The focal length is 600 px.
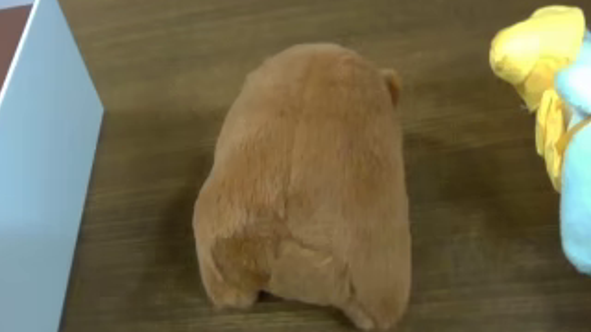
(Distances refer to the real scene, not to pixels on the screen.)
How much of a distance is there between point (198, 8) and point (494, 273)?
0.259 m

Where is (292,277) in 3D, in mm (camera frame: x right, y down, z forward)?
(-2, 41, 221)

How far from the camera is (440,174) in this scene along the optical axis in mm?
288

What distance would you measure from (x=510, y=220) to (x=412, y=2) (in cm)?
16.9

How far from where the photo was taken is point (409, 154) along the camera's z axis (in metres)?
0.299

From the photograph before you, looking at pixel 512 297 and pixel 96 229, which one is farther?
pixel 96 229

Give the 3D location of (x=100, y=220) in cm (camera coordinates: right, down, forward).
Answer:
(-9.6, 2.7, 28.7)

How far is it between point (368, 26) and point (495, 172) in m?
0.129

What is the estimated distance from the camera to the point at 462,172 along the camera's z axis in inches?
11.34

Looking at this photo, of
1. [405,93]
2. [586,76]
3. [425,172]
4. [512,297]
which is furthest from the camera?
[405,93]

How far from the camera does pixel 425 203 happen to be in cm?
27.7

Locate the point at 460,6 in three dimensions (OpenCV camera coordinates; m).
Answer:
(0.097, -0.096, 0.374)

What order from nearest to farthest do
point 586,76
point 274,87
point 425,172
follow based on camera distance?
point 586,76, point 274,87, point 425,172

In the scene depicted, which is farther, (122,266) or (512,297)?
(122,266)

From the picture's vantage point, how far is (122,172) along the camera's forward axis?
30.7 cm

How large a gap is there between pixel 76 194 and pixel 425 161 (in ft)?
0.552

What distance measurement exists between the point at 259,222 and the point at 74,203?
12.0 centimetres

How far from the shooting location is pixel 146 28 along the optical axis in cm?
39.5

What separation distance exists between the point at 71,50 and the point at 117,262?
11.2cm

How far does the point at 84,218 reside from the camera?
11.35 inches

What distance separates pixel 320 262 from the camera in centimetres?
21.1

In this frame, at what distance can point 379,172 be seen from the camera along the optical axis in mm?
216
